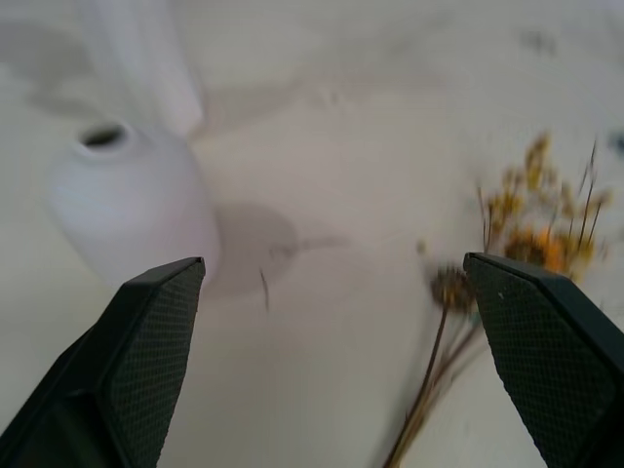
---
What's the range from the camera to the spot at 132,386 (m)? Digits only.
0.063
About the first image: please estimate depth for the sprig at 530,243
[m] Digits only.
0.251
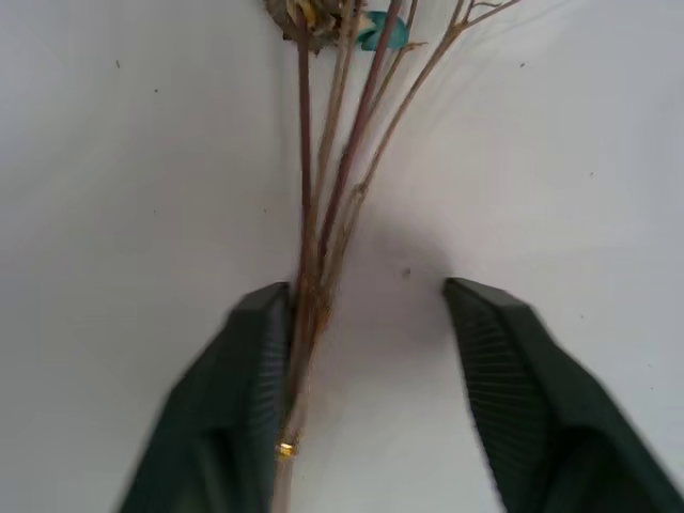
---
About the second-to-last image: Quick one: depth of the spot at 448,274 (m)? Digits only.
0.239
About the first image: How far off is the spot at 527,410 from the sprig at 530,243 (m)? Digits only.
0.205
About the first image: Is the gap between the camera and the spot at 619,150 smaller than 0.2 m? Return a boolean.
False
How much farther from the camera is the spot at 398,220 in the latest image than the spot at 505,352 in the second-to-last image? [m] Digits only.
0.022
